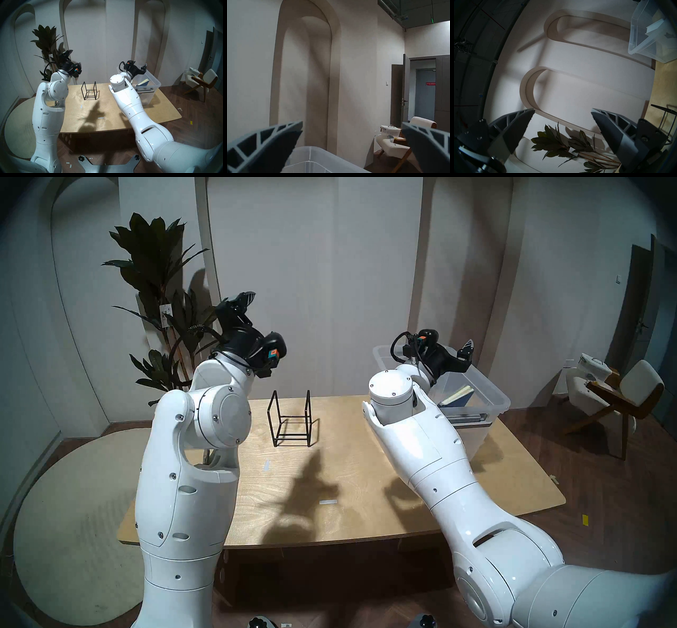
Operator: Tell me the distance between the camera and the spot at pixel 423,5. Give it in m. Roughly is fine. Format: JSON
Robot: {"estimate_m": 4.4}
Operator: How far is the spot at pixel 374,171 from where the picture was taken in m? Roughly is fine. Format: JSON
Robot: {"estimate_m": 2.0}
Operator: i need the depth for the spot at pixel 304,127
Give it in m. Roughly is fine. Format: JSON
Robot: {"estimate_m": 1.6}
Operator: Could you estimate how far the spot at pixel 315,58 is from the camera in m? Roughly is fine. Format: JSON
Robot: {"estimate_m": 1.8}
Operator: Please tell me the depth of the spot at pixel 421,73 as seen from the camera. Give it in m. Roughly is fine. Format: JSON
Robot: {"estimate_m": 5.1}
